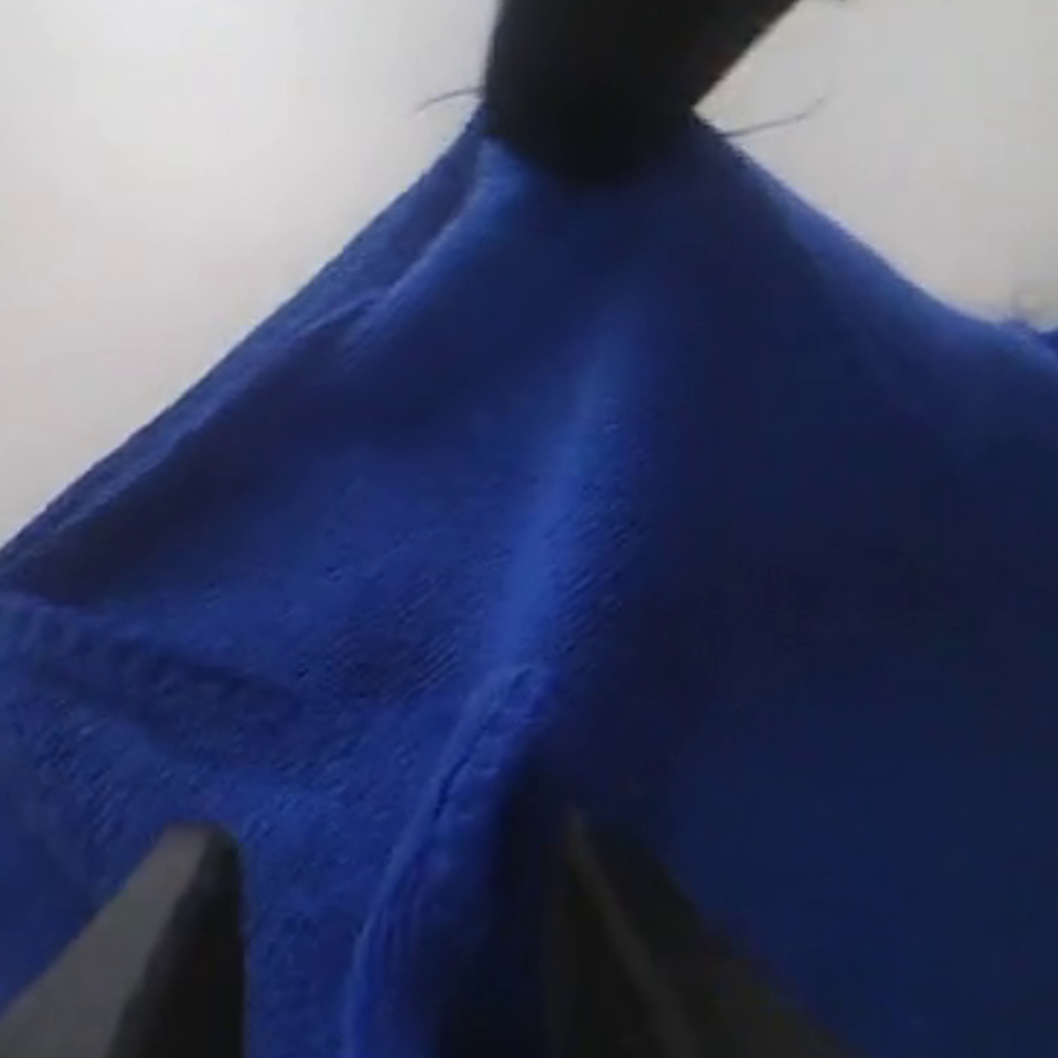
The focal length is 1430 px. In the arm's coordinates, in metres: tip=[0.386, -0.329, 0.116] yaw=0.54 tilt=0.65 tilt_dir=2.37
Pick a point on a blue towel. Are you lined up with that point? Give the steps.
Blue towel: pixel (885, 603)
Spot straight below the gripper: (515, 933)
Offset right in the picture: about 0.054 m
Offset up in the picture: about 0.043 m
Picture right, in the arm's axes = (cos(yaw), sin(yaw)) = (cos(0.54), sin(0.54)) = (0.858, 0.514)
Picture up, in the arm's axes = (-sin(yaw), cos(yaw)) = (-0.514, 0.858)
Move = offset right * picture right + offset up * picture up = 0.054 * (0.858, 0.514) + 0.043 * (-0.514, 0.858) = (0.024, 0.065) m
New position = tip + move = (0.386, -0.329) + (0.024, 0.065) = (0.410, -0.264) m
Length of the move = sqrt(0.024^2 + 0.065^2) = 0.069 m
Lined up (within 0.02 m)? 0.069 >= 0.02, so no
